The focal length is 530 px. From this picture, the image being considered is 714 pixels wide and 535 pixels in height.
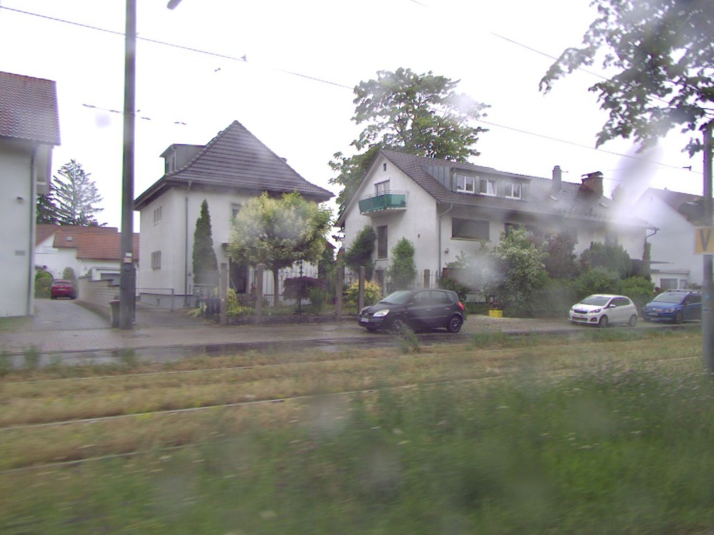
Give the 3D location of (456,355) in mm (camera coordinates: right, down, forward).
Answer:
(2175, 1855, 11659)

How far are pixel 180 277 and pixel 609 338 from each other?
19677 mm

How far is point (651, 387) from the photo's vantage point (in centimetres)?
483

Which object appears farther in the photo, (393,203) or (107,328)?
(393,203)

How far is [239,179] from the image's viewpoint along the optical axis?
2799cm

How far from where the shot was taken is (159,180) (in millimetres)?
26496

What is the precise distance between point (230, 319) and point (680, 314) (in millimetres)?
15370

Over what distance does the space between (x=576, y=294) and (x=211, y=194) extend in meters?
21.3

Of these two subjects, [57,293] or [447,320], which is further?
[57,293]

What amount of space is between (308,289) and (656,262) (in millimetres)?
40943

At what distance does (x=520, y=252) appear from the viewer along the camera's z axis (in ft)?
88.2

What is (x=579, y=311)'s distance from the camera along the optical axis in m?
25.3

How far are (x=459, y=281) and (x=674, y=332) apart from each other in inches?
501

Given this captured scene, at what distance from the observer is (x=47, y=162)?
29508 millimetres

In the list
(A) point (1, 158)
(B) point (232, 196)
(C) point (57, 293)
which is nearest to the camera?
(A) point (1, 158)

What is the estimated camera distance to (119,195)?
17426mm

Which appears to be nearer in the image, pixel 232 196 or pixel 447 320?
pixel 447 320

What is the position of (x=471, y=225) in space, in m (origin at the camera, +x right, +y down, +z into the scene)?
(7.72, -2.77, 36.29)

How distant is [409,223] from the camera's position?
110 ft

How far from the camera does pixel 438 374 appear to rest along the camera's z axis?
895 centimetres

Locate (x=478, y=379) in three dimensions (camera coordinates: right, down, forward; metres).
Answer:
(1.92, 1.72, 8.46)

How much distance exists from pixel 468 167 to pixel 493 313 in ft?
34.1

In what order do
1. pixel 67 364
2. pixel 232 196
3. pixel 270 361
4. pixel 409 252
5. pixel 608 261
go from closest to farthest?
1. pixel 67 364
2. pixel 270 361
3. pixel 232 196
4. pixel 409 252
5. pixel 608 261
